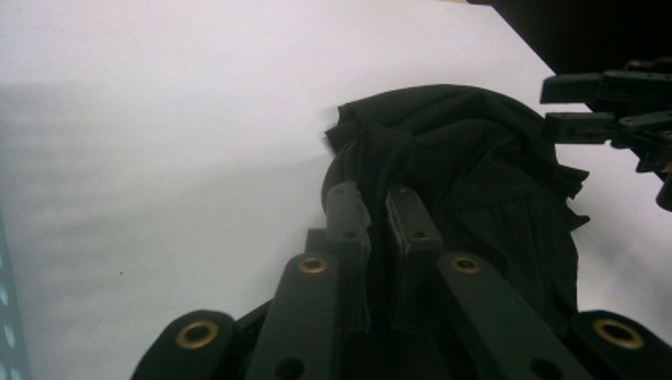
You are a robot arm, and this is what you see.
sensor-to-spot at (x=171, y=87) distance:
22.6 cm.
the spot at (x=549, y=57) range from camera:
57.4 cm.
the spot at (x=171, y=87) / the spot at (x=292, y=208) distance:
11.4 cm.
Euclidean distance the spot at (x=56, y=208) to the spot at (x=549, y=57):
68.1 cm.
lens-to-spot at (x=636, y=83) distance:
25.8 cm.
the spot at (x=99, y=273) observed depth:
15.6 cm.
